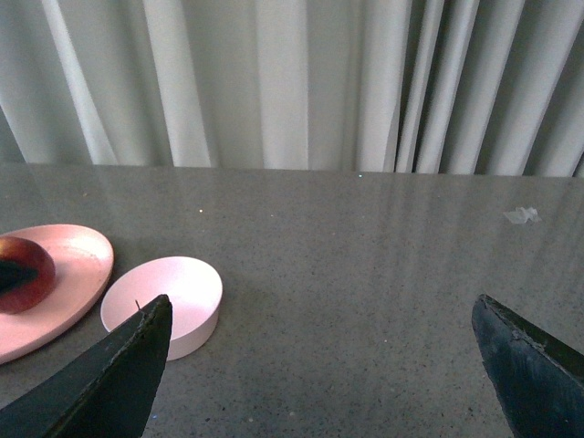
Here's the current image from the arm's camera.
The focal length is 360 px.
Would you say the apple is left or right of the gripper? Answer: left
Looking down the gripper's axis, how far ahead of the tips is the apple? Answer: 24.2 cm
